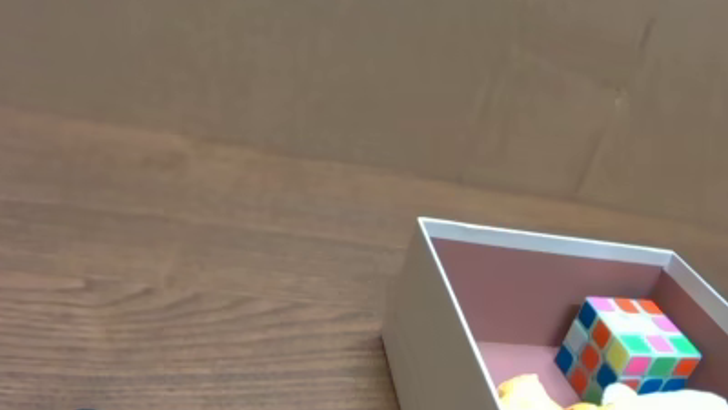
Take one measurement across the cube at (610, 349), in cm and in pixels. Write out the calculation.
True size ~ 8.6 cm
Edges: (559, 349), (697, 349)
Size in pixels = 697 - 559 = 138 px
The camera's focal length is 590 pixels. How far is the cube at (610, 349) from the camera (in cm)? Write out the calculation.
Distance from the camera = focal length * true size / size in pixels = 590 * 8.6 / 138 = 36.8 cm
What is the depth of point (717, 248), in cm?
68.2
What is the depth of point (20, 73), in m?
0.522
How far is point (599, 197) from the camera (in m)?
0.691
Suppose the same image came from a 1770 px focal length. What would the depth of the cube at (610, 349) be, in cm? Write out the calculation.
Distance from the camera = focal length * true size / size in pixels = 1770 * 8.6 / 138 = 110.3 cm
